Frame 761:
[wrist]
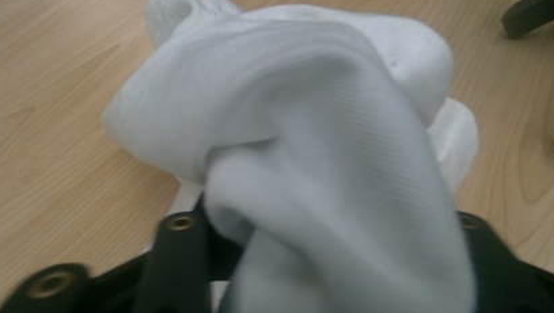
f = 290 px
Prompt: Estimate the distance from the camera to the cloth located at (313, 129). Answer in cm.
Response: Roughly 7.4 centimetres.

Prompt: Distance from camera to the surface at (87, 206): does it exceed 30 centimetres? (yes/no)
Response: no

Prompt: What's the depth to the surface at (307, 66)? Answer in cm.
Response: Somewhere near 7.1 centimetres.

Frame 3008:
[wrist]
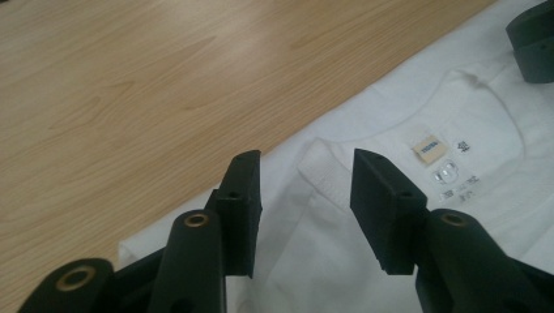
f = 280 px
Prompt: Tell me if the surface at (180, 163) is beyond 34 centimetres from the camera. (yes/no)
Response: no

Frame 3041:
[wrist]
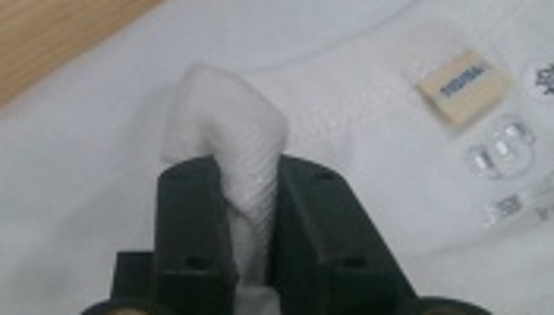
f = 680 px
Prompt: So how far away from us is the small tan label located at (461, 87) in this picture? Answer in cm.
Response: Its depth is about 14.5 centimetres.

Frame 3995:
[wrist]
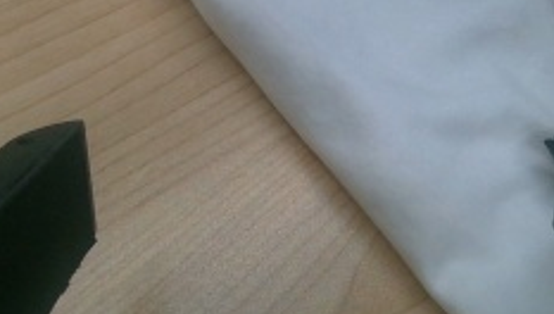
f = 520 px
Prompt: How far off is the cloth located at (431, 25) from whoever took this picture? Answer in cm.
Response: Looks like 15.0 centimetres.

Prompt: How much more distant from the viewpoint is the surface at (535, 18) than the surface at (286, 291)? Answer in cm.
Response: My estimate is 2.9 centimetres.

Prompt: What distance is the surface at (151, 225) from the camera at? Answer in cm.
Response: That's 13.4 centimetres.

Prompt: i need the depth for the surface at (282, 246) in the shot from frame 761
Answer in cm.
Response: The camera is 7.4 centimetres from the surface at (282, 246) in the shot from frame 761.

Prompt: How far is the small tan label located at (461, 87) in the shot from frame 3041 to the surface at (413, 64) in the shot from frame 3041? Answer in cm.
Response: Around 1.0 centimetres, point to point.

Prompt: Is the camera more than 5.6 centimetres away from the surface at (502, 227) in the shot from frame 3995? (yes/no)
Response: yes

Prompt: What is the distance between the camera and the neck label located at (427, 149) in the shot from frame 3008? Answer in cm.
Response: Looks like 15.7 centimetres.

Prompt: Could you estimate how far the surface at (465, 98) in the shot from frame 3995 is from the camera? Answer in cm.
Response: It's roughly 13.3 centimetres from the lens.

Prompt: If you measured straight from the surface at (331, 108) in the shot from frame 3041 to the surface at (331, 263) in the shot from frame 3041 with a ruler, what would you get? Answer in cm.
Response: Close to 5.4 centimetres.

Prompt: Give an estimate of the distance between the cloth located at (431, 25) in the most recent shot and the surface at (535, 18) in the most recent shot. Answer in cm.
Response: That's roughly 3.7 centimetres.

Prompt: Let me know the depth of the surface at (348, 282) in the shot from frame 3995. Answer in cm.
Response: It's roughly 13.2 centimetres from the lens.

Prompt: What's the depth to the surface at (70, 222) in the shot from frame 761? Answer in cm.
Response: The depth is 15.2 centimetres.

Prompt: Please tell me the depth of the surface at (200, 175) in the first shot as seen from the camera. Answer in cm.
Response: Somewhere near 9.3 centimetres.

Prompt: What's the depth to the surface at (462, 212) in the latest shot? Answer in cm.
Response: Approximately 13.1 centimetres.

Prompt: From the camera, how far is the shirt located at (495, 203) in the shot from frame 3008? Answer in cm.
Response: It's 14.3 centimetres away.

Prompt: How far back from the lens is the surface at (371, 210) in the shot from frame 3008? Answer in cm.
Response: 8.7 centimetres, roughly.

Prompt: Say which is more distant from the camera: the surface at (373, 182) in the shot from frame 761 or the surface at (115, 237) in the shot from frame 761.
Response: The surface at (115, 237) in the shot from frame 761 is more distant.

